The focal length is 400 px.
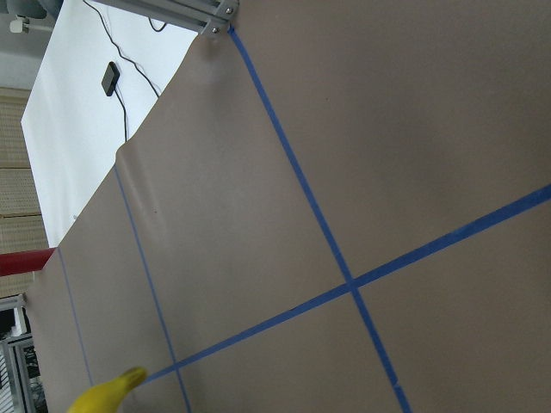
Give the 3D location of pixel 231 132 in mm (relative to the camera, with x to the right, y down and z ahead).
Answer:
(-60, -99, 538)

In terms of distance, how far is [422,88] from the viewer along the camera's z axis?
0.357 metres

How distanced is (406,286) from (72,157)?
1.128 m

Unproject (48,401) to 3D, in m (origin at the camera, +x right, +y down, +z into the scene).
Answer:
(-0.677, 0.586, 1.178)

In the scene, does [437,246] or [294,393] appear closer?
[437,246]

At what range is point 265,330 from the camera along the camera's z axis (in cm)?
51.8

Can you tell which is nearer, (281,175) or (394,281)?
(394,281)

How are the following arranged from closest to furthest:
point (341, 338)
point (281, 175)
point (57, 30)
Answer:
point (341, 338) < point (281, 175) < point (57, 30)

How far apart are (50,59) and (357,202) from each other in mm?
1285

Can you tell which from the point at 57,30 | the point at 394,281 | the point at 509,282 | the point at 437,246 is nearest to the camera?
the point at 509,282

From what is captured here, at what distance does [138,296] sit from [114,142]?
0.443 metres

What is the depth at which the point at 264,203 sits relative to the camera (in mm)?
504

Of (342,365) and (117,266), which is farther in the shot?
(117,266)

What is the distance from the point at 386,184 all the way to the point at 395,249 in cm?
6.3

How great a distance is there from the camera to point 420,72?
14.07 inches

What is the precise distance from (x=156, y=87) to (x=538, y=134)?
0.744m

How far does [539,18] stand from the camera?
29.3 cm

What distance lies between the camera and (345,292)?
42.8 cm

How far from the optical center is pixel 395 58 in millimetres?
372

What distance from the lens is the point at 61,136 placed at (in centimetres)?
125.9

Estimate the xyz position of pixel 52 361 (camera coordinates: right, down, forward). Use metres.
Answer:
(-0.639, 0.448, 1.130)

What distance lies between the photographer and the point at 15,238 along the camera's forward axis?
5.979ft

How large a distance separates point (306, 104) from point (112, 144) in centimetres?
72.4
